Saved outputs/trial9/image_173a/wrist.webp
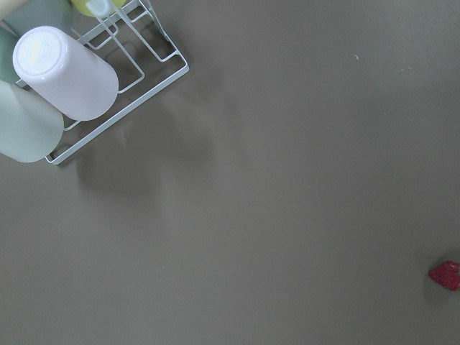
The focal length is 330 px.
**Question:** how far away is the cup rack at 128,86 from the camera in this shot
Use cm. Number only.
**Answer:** 45.4

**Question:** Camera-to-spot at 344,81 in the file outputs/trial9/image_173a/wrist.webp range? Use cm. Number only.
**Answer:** 43.7

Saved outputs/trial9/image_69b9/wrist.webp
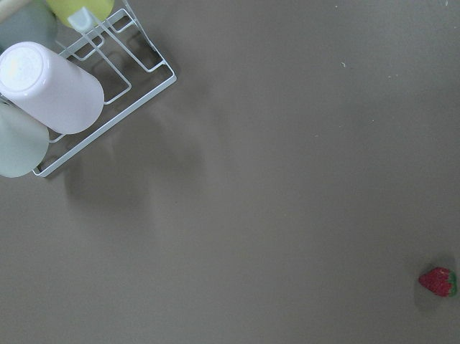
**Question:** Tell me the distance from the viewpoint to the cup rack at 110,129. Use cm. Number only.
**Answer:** 45.1

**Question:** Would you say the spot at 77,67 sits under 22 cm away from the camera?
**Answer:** no

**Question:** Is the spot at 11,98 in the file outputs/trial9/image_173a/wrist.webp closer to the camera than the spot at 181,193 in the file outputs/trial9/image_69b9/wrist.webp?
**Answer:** yes

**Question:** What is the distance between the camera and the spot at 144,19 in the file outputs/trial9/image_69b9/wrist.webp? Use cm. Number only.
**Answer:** 47.5

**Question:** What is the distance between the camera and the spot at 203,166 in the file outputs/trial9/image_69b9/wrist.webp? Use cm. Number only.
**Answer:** 43.2

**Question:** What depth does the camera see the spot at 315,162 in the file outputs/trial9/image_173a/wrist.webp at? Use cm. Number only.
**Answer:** 42.2

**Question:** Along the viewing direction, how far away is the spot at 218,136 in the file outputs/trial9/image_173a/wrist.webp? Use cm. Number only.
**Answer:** 43.8

